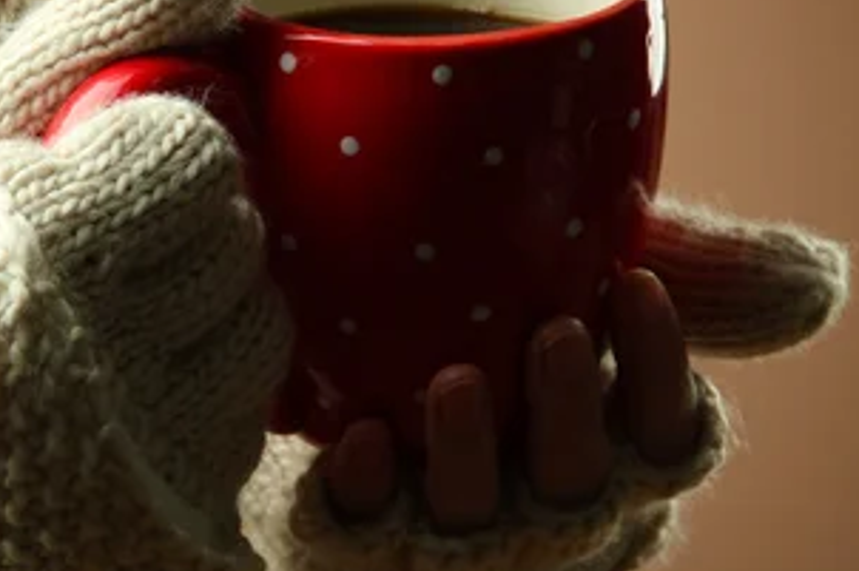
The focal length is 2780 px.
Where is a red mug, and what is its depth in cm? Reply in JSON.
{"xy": [436, 143], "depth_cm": 56.5}
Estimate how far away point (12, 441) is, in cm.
54.0
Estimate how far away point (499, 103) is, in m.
0.56
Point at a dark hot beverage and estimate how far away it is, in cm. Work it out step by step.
Pixel: (411, 21)
Edge pixels: (288, 18), (536, 24)
Span in pixels = sqrt((536 - 288)^2 + (24 - 18)^2) = 248 px
Actual span: about 5.6 cm
Distance from the camera = focal length * actual span / span in pixels = 2780 * 5.6 / 248 = 62.8 cm
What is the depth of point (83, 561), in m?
0.55
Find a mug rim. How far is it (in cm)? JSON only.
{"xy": [482, 35], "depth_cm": 56.1}
